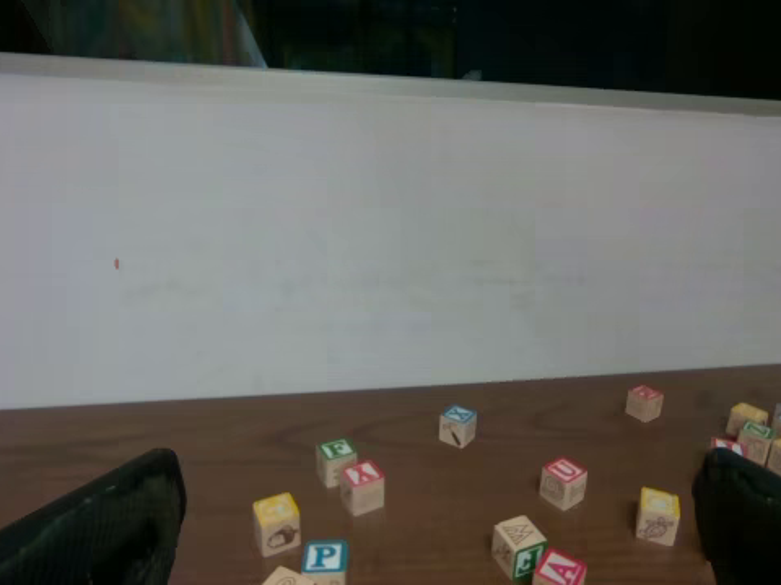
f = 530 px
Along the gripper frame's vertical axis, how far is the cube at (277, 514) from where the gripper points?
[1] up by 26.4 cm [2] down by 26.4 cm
[2]
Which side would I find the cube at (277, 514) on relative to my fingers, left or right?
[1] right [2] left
[2]
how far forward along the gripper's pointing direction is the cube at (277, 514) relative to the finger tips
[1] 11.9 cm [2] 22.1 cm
[2]
